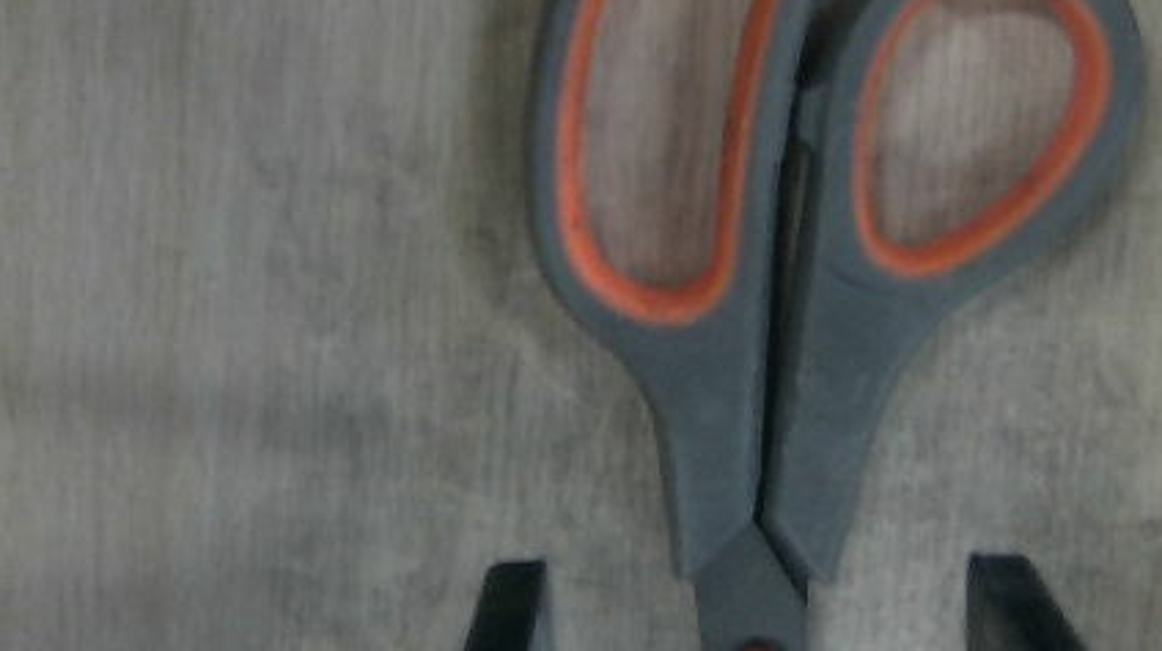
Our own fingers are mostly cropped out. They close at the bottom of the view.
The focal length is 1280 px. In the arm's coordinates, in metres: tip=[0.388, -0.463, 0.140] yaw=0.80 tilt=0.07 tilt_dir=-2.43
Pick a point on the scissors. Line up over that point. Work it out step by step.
Scissors: pixel (762, 394)
Where the gripper would land: (757, 574)
Offset right in the picture ≈ 0.001 m
Offset up in the picture ≈ 0.026 m
Picture right, in the arm's axes = (cos(yaw), sin(yaw)) = (cos(0.80), sin(0.80)) = (0.697, 0.717)
Picture up, in the arm's axes = (-sin(yaw), cos(yaw)) = (-0.717, 0.697)
Move = offset right · picture right + offset up · picture up = 0.001 · (0.697, 0.717) + 0.026 · (-0.717, 0.697) = (-0.018, 0.019) m
Target = tip + move = (0.388, -0.463) + (-0.018, 0.019) = (0.370, -0.444) m
Distance to move = √((-0.018)² + 0.019²) = 0.026 m
Already lined up (within 0.02 m)? 0.026 ≥ 0.02, so no
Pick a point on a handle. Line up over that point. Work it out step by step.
Handle: pixel (690, 339)
Where the gripper would land: (757, 574)
Offset right in the picture ≈ -0.008 m
Offset up in the picture ≈ 0.034 m
Picture right, in the arm's axes = (cos(yaw), sin(yaw)) = (cos(0.80), sin(0.80)) = (0.697, 0.717)
Picture up, in the arm's axes = (-sin(yaw), cos(yaw)) = (-0.717, 0.697)
Move = offset right · picture right + offset up · picture up = -0.008 · (0.697, 0.717) + 0.034 · (-0.717, 0.697) = (-0.030, 0.018) m
Target = tip + move = (0.388, -0.463) + (-0.030, 0.018) = (0.358, -0.445) m
Distance to move = √((-0.030)² + 0.018²) = 0.035 m
Already lined up (within 0.02 m)? 0.035 ≥ 0.02, so no
